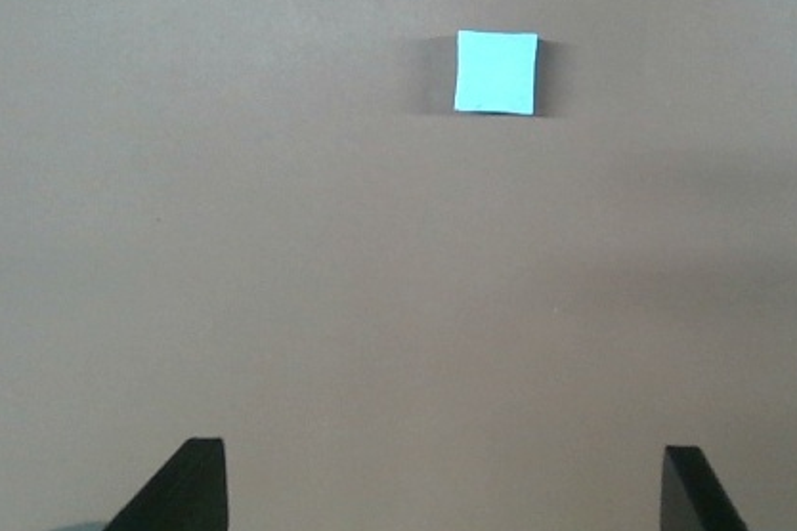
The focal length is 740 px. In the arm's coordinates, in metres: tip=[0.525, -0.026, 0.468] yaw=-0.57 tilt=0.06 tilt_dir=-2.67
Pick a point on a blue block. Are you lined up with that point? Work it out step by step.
Blue block: pixel (495, 62)
Where the gripper would land: (496, 204)
Gap right in the picture ≈ 0.003 m
Gap up in the picture ≈ 0.115 m
Picture right, in the arm's axes = (cos(yaw), sin(yaw)) = (cos(-0.57), sin(-0.57)) = (0.842, -0.540)
Picture up, in the arm's axes = (-sin(yaw), cos(yaw)) = (0.540, 0.842)
Move = gap right × picture right + gap up × picture up = 0.003 × (0.842, -0.540) + 0.115 × (0.540, 0.842) = (0.065, 0.095) m
Goal = tip + move = (0.525, -0.026) + (0.065, 0.095) = (0.590, 0.069) m
Length of the move = √(0.065² + 0.095²) = 0.115 m
Lined up (within 0.02 m)? 0.115 ≥ 0.02, so no
